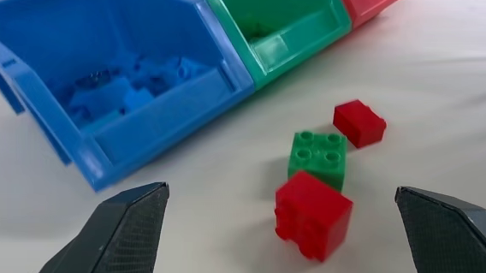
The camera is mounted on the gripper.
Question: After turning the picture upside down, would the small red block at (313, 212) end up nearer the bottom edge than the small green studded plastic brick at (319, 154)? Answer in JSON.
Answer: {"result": "no"}

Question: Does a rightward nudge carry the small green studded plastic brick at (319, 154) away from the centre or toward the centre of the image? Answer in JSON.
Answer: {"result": "away from the centre"}

